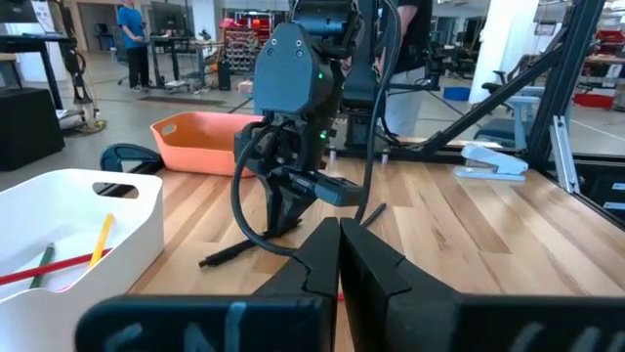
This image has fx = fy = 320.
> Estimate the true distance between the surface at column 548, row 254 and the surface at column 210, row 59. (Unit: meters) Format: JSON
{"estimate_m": 5.31}
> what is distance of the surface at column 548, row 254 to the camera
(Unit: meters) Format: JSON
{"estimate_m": 0.39}
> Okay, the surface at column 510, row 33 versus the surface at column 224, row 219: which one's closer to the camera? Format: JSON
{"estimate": "surface at column 224, row 219"}
